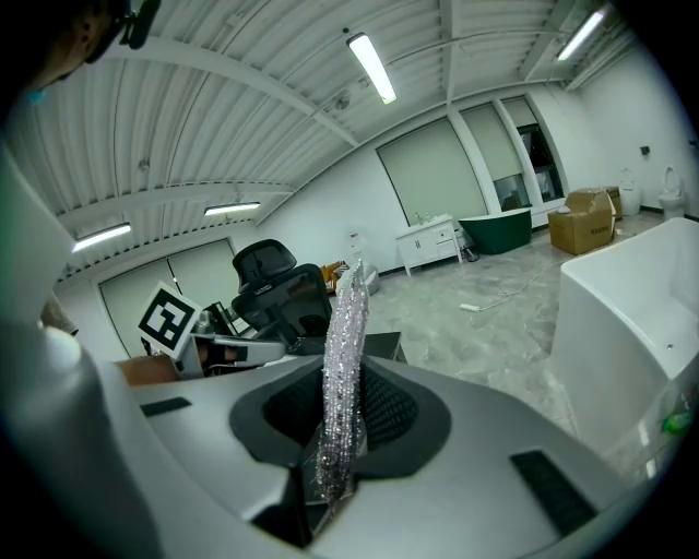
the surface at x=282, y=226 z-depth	14.2 feet
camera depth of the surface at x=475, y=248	7.9 feet
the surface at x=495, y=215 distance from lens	6.7 feet
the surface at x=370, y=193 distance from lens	10.4 feet
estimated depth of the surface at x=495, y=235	6.4 feet
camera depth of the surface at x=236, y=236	13.7 feet
